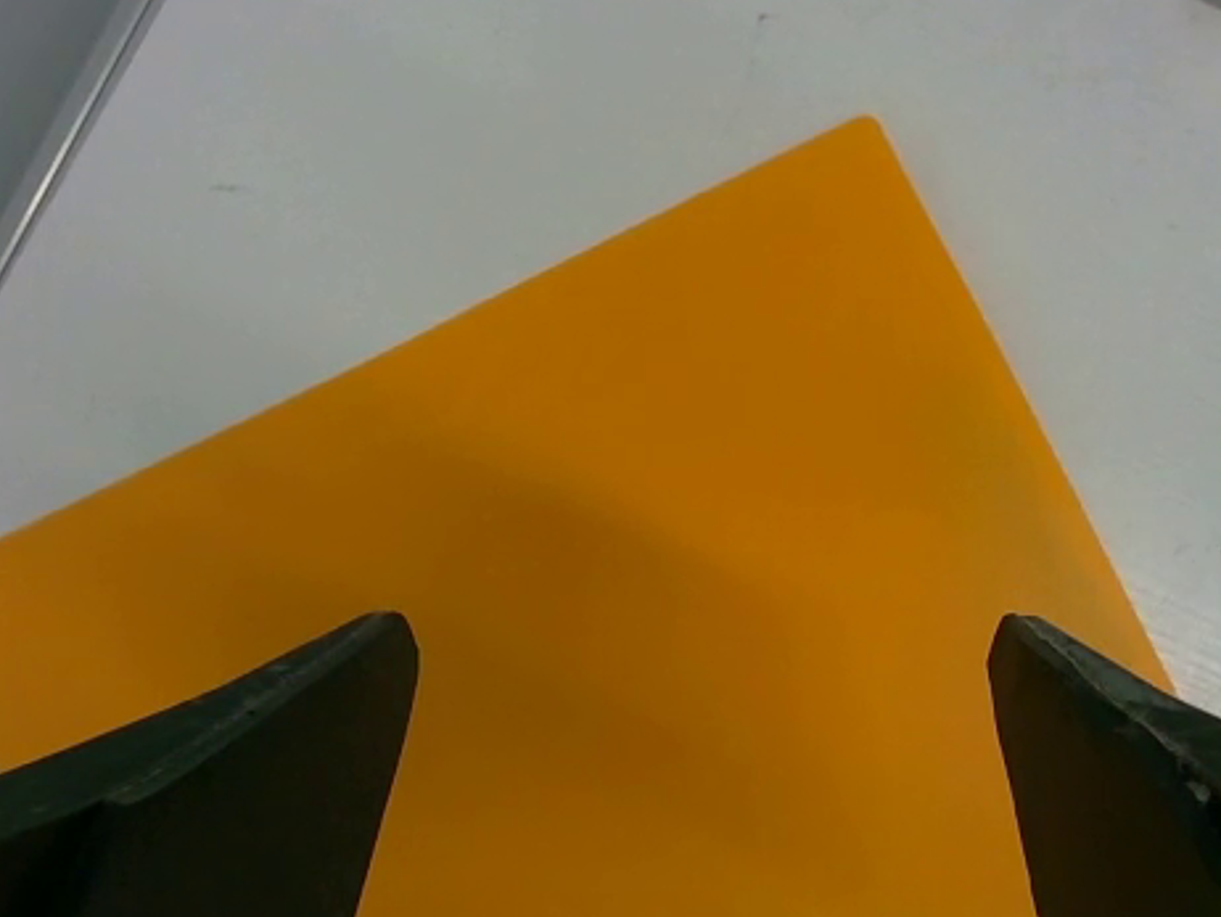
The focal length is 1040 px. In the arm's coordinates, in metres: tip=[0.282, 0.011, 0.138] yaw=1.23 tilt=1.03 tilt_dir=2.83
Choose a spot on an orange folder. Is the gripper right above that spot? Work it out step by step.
Orange folder: at (704, 508)
Spot straight below the gripper: (747, 652)
Gap right in the image ≈ -0.012 m
Gap up in the image ≈ 0.039 m
Image right, in the arm's axes = (cos(yaw), sin(yaw)) = (cos(1.23), sin(1.23)) = (0.334, 0.942)
Image up, in the arm's axes = (-sin(yaw), cos(yaw)) = (-0.942, 0.334)
Move = gap right * image right + gap up * image up = -0.012 * (0.334, 0.942) + 0.039 * (-0.942, 0.334) = (-0.041, 0.002) m
New position = tip + move = (0.282, 0.011) + (-0.041, 0.002) = (0.241, 0.013) m
Distance to move = sqrt((-0.041)^2 + 0.002^2) = 0.041 m
Lined up (within 0.02 m)? 0.041 >= 0.02, so no
